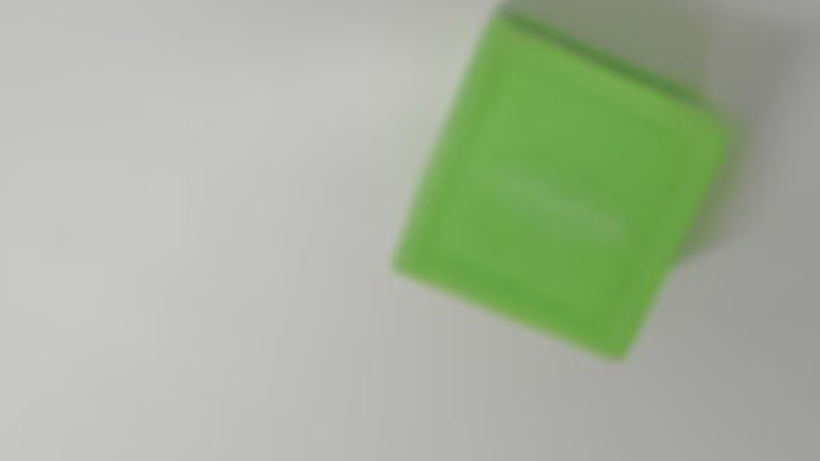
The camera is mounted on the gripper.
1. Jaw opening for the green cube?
2.1 in
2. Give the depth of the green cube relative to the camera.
10.8 in
